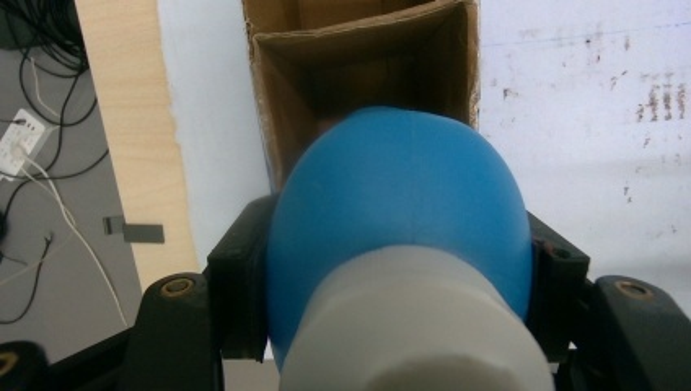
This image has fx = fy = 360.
Depth-wise, pixel (479, 259) or the box at (359, 74): which comes first? Tell me briefly. -> That's pixel (479, 259).
For this photo, is the bottle at (398, 220) or pixel (17, 276) closer to the camera? Tell me briefly. -> The bottle at (398, 220) is the nearer one.
Give an estimate of the distance between pixel (175, 222) and the bottle at (398, 220). Report lengths in centimeters. No need to be exact. Tell me briefly. -> About 36 centimetres.
i need the depth for pixel (255, 131)
Report lengths in centimeters. No need to be exact. Tell me briefly. -> Its depth is about 34 centimetres.
